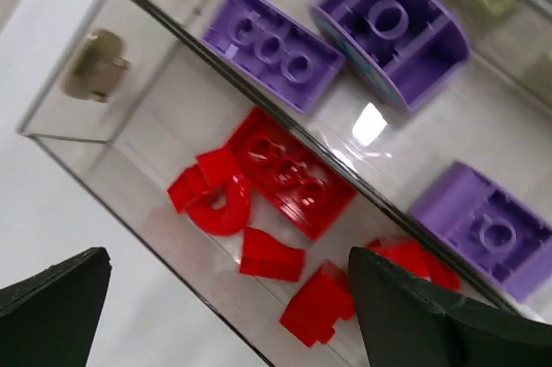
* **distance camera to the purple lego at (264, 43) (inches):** 7
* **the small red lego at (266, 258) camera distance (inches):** 8
